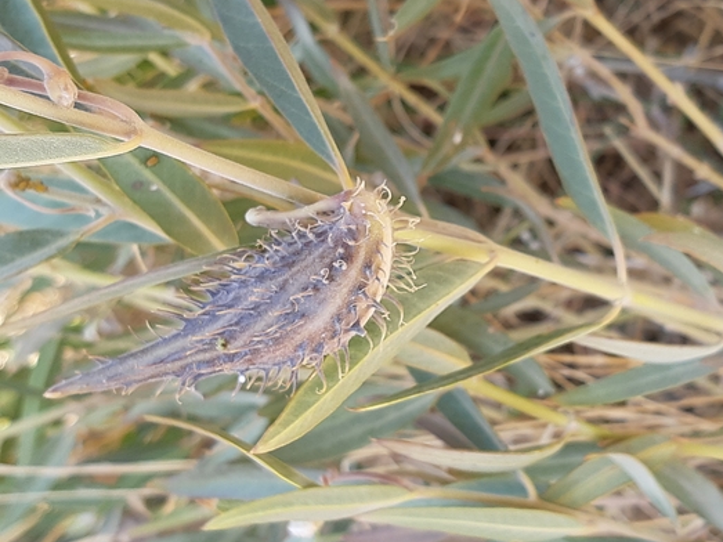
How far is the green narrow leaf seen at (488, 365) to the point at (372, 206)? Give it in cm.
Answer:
4.4 centimeters
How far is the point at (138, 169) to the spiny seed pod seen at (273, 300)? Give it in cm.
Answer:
4.3 centimeters
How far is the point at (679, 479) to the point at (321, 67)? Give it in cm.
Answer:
13.0 centimeters
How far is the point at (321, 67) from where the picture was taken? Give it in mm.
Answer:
246 millimeters
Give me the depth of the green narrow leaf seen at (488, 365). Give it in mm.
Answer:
188 millimeters
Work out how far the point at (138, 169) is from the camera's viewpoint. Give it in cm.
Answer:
18.2 centimeters
